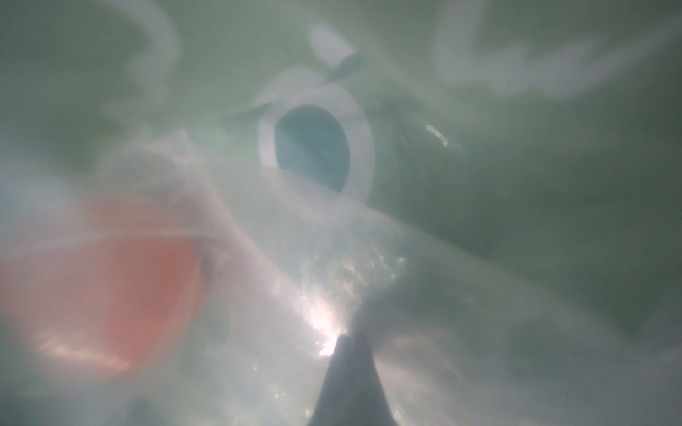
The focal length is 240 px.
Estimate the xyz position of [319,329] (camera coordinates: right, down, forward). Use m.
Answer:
(-0.011, 0.045, 0.097)

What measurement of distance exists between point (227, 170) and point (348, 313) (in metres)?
0.070

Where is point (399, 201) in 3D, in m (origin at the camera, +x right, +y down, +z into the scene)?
(0.018, -0.003, 0.081)

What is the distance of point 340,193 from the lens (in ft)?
0.288

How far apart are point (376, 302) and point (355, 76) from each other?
7.2 centimetres

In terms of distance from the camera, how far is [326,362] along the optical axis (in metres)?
0.097

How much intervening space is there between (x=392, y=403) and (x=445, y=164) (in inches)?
3.07

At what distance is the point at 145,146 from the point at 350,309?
0.105 meters

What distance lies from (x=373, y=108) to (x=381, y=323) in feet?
0.226

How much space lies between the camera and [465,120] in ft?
0.231

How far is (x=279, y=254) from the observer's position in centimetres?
9.8

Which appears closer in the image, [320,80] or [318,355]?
[320,80]

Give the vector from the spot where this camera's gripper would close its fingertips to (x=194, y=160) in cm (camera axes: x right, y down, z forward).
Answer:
(-6.1, -7.0, 0.0)

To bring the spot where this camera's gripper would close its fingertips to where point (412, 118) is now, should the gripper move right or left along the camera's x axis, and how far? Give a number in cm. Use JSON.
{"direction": "right", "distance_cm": 2.0}

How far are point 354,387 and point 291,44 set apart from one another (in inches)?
3.95

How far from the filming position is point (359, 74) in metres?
0.075

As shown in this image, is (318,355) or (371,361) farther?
(318,355)

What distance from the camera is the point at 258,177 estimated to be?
0.094m

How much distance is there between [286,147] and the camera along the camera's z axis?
0.290 feet

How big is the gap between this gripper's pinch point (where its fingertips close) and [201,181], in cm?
8.6

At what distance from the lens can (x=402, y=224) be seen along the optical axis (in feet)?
0.269

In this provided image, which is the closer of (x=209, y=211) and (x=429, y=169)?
(x=429, y=169)

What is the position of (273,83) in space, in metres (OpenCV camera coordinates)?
(-0.025, -0.042, 0.083)

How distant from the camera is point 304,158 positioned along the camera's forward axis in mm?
88
